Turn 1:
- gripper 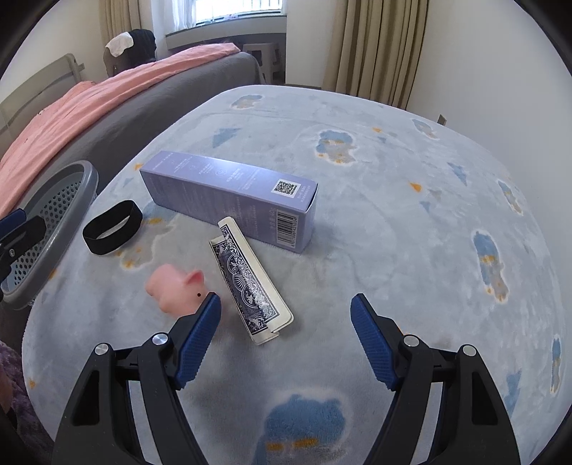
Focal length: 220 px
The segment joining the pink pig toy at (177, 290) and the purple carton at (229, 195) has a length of 7 cm.
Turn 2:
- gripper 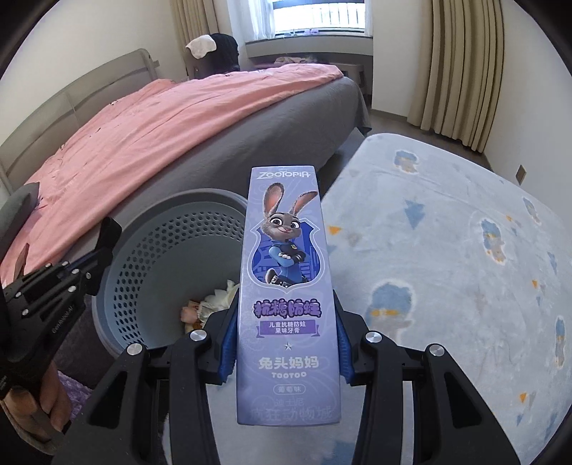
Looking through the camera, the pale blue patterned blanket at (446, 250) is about 22 cm away.
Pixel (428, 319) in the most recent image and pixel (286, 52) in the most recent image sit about 251 cm from each other.
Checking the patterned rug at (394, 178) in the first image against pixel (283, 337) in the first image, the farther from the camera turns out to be the patterned rug at (394, 178) in the first image.
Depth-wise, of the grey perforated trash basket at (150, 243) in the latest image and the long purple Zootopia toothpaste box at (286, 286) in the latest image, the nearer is the long purple Zootopia toothpaste box.
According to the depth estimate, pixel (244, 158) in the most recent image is 44 cm from the camera.
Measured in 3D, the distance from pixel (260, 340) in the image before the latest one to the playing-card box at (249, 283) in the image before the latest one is 4 cm.
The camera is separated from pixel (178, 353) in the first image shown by 7 cm.
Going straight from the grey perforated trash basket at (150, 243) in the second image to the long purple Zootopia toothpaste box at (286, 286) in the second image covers 32 cm.
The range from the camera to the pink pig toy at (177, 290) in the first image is 11 cm.
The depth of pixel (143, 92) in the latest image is 119 cm.
